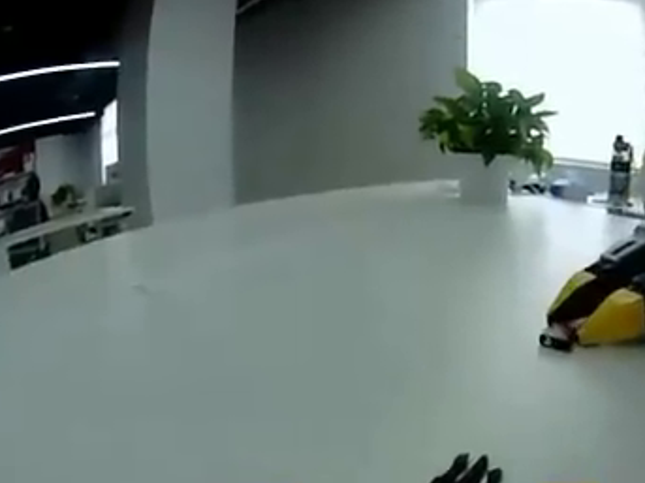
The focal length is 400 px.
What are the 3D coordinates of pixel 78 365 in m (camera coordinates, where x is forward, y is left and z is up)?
(0.236, 0.179, -0.076)

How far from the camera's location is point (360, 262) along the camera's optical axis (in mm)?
414

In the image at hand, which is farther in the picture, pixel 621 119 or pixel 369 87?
pixel 369 87

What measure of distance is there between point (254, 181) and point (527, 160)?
2.952m

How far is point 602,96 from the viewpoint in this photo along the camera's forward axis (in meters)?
1.817

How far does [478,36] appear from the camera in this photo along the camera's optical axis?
2.235 metres

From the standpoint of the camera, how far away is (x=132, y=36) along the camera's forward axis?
2652mm

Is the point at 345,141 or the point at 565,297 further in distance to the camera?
the point at 345,141

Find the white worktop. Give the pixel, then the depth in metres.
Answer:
[164, 403], 0.187 metres

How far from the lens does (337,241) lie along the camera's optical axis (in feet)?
1.716

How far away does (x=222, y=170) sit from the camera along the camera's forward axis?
308.4 centimetres

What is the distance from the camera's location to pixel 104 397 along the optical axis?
0.195 metres

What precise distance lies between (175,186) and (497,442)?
2.945 metres

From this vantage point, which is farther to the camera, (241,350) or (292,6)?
(292,6)

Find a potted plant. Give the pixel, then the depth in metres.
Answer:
(487, 140), 0.918 metres

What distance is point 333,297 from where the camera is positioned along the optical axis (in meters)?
0.316

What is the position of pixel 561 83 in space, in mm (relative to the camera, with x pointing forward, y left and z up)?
(1972, -1361, 1033)

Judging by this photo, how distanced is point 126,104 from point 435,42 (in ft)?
7.516

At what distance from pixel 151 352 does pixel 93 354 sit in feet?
0.177
